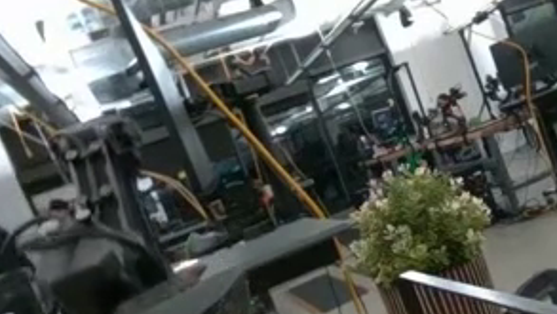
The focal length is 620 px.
- the surface at (531, 111) z-depth: 4.4 metres
- the surface at (96, 96) vs the surface at (421, 179) farther: the surface at (96, 96)
- the surface at (116, 157) observed depth: 0.7 metres
- depth of the surface at (331, 50): 5.1 metres
- the surface at (196, 46) z distance from camera: 5.1 metres
- viewer distance to the surface at (367, 130): 5.0 metres
- distance between the surface at (331, 50) and the surface at (196, 46): 1.1 metres
- line length the surface at (421, 179) to the surface at (116, 157): 0.3 metres
